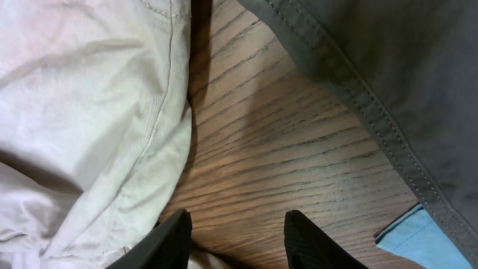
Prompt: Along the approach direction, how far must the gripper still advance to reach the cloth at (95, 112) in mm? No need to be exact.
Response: 89

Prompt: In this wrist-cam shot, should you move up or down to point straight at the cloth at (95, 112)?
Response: up

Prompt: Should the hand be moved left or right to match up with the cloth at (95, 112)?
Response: left

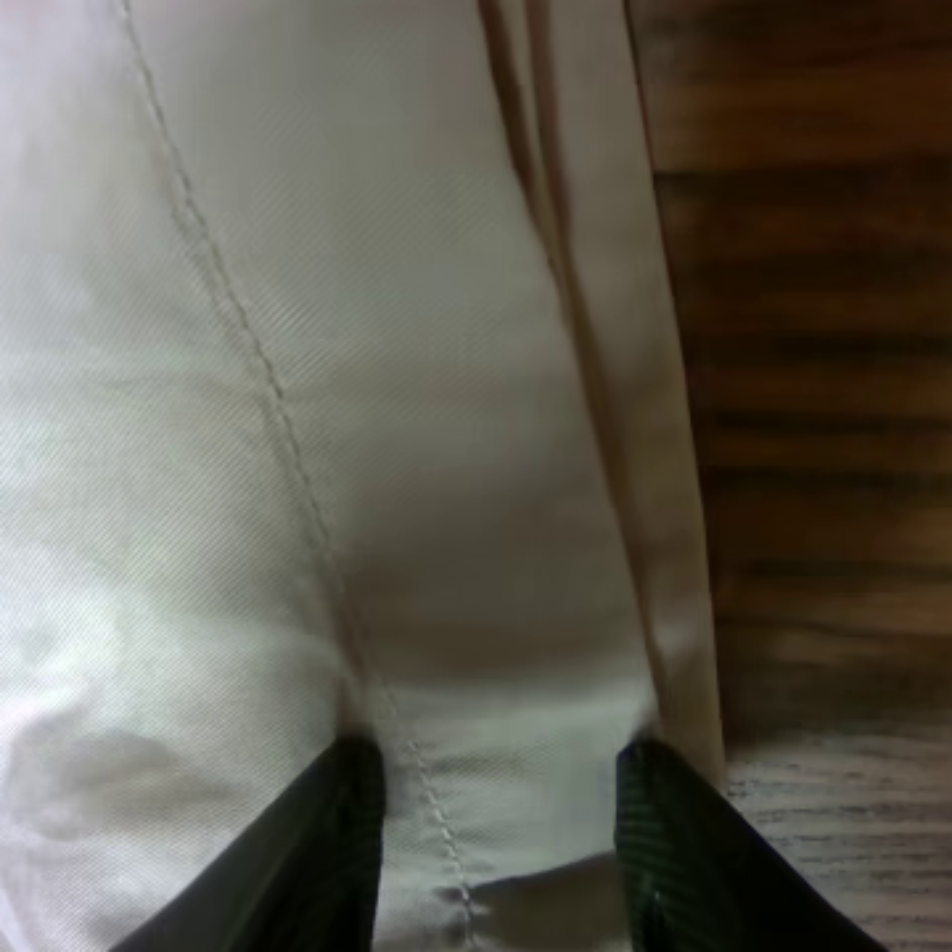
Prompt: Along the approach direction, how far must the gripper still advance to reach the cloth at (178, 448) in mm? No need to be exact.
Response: 6

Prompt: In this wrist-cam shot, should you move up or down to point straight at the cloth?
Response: up

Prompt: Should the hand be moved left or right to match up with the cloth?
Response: left

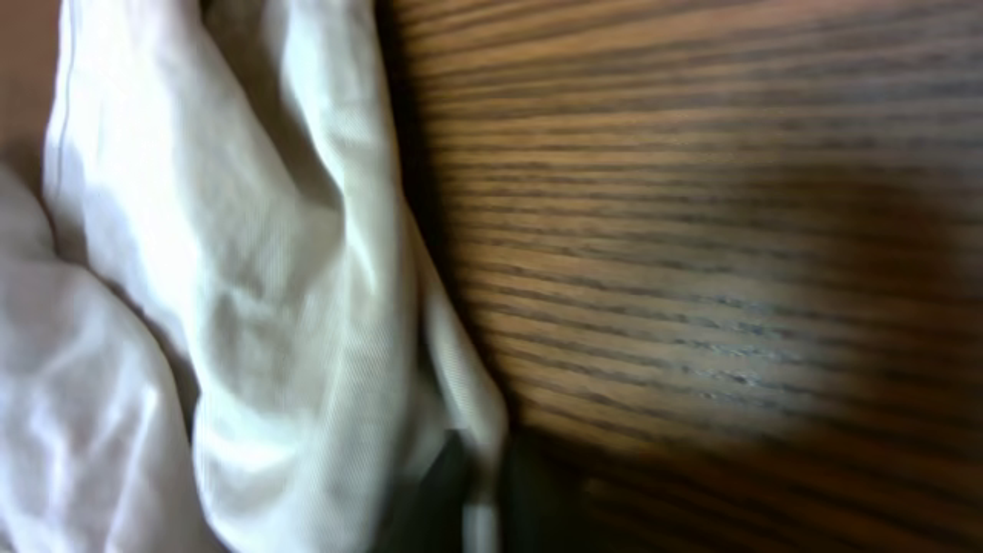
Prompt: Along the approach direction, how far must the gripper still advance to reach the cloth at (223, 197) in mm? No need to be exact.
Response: 46

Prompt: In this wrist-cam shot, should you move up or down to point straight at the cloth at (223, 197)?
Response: up

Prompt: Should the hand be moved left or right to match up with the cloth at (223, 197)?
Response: left

